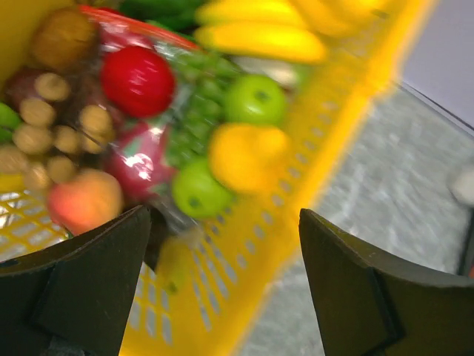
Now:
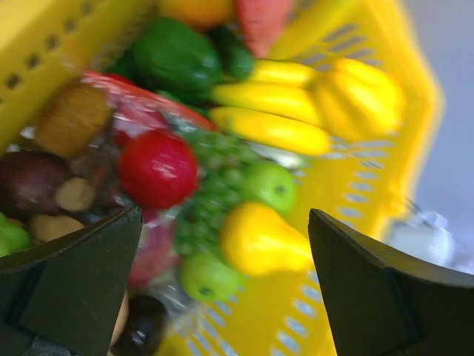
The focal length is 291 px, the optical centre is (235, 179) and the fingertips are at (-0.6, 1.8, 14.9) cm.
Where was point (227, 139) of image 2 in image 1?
[207, 55]
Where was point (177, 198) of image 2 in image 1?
[155, 103]
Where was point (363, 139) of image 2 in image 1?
[353, 31]
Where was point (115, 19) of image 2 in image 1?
out of view
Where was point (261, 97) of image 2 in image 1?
[238, 5]
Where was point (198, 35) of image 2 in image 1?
out of view
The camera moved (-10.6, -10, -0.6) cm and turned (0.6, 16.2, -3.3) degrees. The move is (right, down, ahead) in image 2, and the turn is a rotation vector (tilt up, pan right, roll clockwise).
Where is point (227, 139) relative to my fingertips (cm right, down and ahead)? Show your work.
Same point in image 1: (207, 55)
Lens distortion: small
Corrected for the turn = (207, 55) rotated by (-0.6, -16.2, 3.3) degrees = (127, 46)
Shift in x = 127 - 227 = -100 px
Pixels from centre = 127 - 235 = -108 px
Depth = (focal length * move right - pixels from centre * move ahead) / shift = (291 * (-10.6) - (-108) * (-0.6)) / (-100) = (-3084.6 - 64.8) / (-100) = -3149.4 / (-100) = 31.5 cm
Right of the camera = (x - centre x) * depth / focal length = (227 - 235) * 31.5 / 291 = -0.9 cm
Down from the camera = (y - centre y) * depth / focal length = (139 - 179) * 31.5 / 291 = -4.3 cm
Offset = (right, down, depth) - fingertips = (-0.9, -4.3, 31.5) - (-0.6, 1.8, 14.9) = (-0.3, -6.1, 16.6) cm
If I closed now, would that point be between the fingertips? no
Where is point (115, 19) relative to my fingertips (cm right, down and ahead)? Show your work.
Same point in image 1: out of view, so can't triangulate
Depth by eye ≈ 23.6 cm
Right of the camera ≈ -9.9 cm
Down from the camera ≈ -13.2 cm
Offset = (right, down, depth) - fingertips = (-9.9, -13.2, 23.6) - (-0.6, 1.8, 14.9) = (-9.3, -15.0, 8.7) cm
If I closed now, would that point be between the fingertips? no
